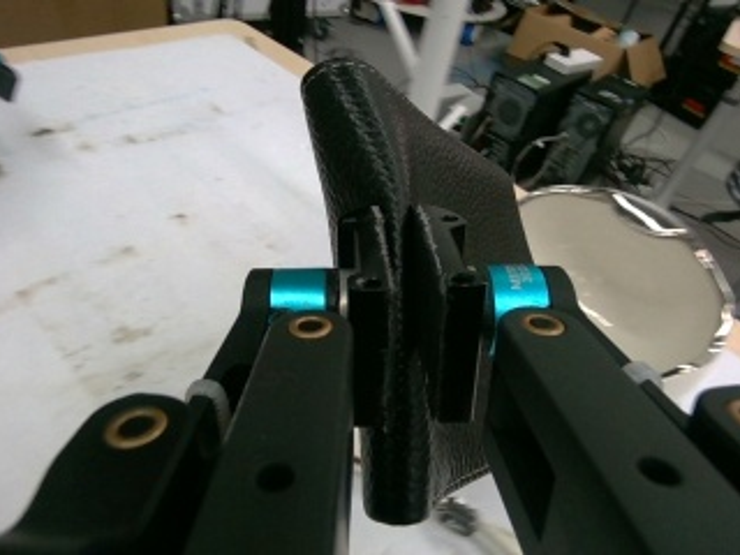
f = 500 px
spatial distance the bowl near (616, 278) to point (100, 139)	42.6 centimeters
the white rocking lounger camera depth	Not visible
